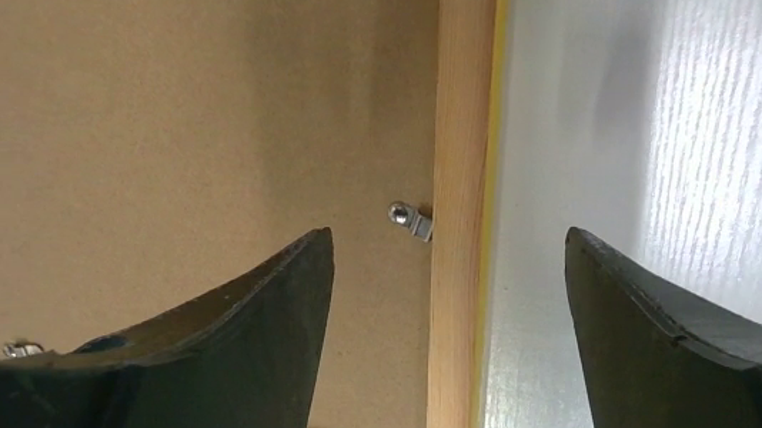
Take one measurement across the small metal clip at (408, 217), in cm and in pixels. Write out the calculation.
True size ≈ 1.7 cm
Endpoints: (390, 205), (431, 232)
Apparent size = √((431 − 390)² + (232 − 205)²) = 49 px
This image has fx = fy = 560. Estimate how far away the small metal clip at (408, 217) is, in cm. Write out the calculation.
Distance = focal length × true size / apparent size = 560 × 1.7 / 49 = 19.4 cm
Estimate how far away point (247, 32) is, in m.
0.19
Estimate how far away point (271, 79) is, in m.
0.19
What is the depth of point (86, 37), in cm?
20.4
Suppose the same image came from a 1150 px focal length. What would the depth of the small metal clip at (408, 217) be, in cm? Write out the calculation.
Distance = focal length × true size / apparent size = 1150 × 1.7 / 49 = 39.9 cm
